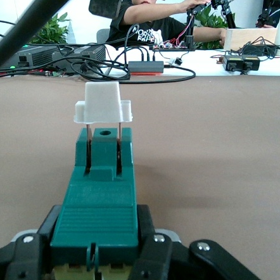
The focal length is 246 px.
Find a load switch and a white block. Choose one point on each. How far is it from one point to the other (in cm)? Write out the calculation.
Load switch: at (99, 191), depth ≈ 15.1 cm
White block: at (103, 103), depth ≈ 16.3 cm
Difference in the image plane ≈ 5.6 cm
Depth difference = 16.3 - 15.1 = 1.2 cm
Distance = √(difference in the image plane² + depth difference²) = √(5.6² + 1.2²) = 5.7 cm
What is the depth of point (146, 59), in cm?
71.0
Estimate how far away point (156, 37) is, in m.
1.608
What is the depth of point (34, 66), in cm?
68.4
